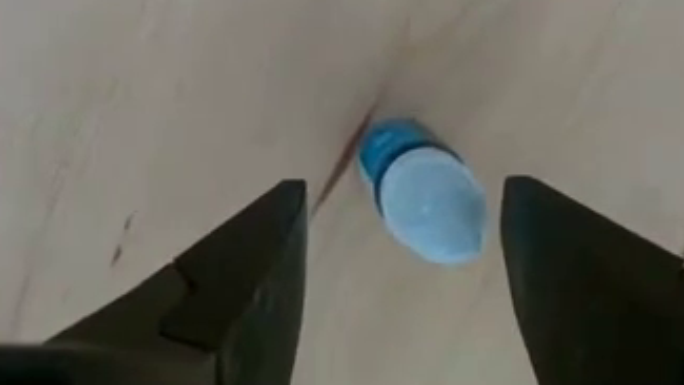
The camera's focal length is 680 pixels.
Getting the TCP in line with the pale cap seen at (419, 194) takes 1 mm right and 4 mm up.
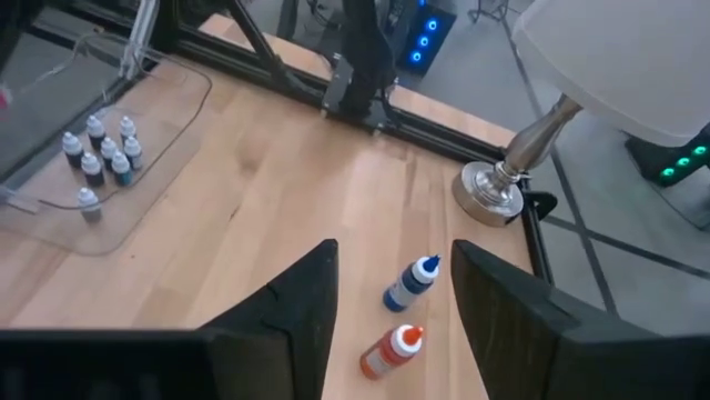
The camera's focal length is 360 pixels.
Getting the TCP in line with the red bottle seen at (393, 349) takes 27 mm right and 206 mm down.
